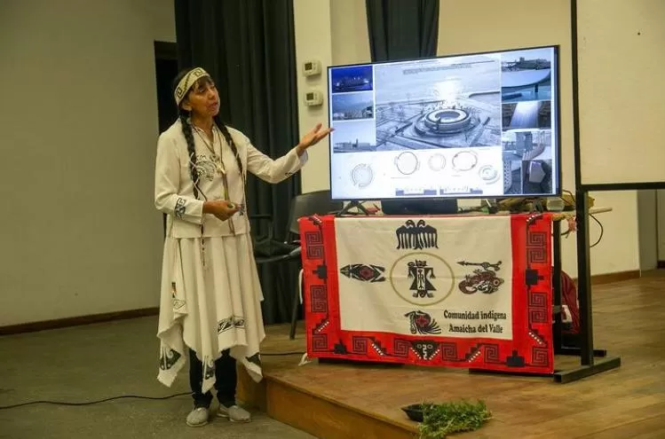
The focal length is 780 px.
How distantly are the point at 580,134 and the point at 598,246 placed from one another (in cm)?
300

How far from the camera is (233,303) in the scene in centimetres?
294

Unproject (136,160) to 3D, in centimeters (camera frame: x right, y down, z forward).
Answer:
(-149, -45, 592)

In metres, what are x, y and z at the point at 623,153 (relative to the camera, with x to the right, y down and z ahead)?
(1.06, -0.24, 2.82)

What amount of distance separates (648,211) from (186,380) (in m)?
4.59

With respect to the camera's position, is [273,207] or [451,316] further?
[273,207]

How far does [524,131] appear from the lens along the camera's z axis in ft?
9.73

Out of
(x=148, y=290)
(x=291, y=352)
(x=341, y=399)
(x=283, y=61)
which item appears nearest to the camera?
(x=341, y=399)

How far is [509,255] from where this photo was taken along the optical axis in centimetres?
282

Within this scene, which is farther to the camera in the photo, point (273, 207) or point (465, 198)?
point (273, 207)

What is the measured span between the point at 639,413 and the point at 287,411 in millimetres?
1289

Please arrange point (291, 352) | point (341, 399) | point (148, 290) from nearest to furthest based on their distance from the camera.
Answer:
point (341, 399)
point (291, 352)
point (148, 290)

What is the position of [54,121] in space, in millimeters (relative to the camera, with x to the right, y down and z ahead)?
(-1979, -702, 5539)

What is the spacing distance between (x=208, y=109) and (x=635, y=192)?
402 cm

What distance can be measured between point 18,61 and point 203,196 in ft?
10.4

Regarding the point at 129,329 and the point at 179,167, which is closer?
the point at 179,167

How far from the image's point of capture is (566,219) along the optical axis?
2.95 m

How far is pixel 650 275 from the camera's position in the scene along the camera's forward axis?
6.10 metres

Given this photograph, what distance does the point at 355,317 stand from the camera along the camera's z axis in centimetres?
313

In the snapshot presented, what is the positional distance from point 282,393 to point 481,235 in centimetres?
98

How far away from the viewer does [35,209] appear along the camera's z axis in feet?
18.0

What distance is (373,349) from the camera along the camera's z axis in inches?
122

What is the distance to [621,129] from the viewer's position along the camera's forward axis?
2832 millimetres
